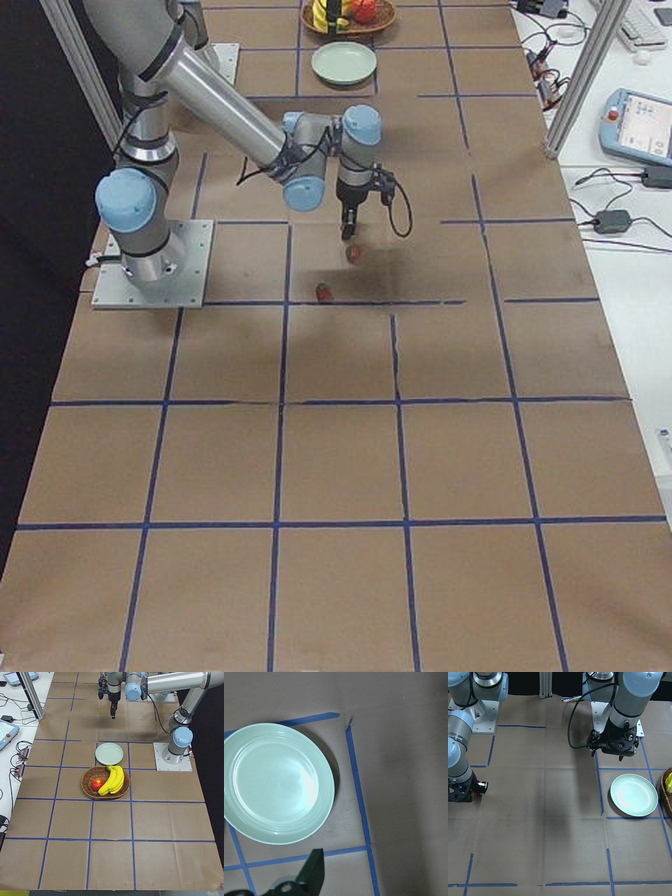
The plate at (273, 784) lies roughly 27 centimeters from the fingertips.
